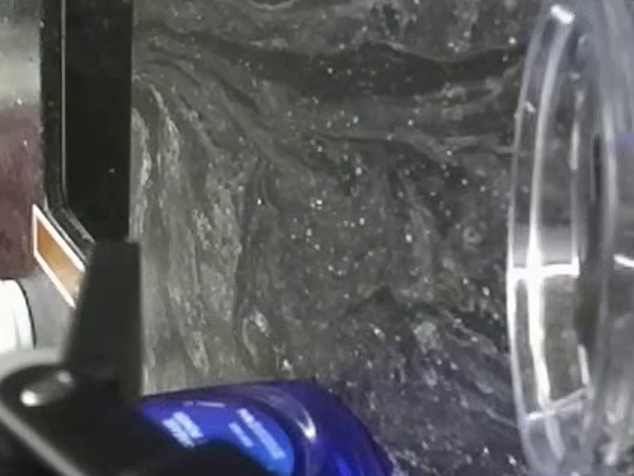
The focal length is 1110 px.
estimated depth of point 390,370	316 millimetres.
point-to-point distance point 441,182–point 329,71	62 millimetres.
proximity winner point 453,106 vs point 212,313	Point 453,106.
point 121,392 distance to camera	121 millimetres.
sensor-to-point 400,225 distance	300 millimetres.
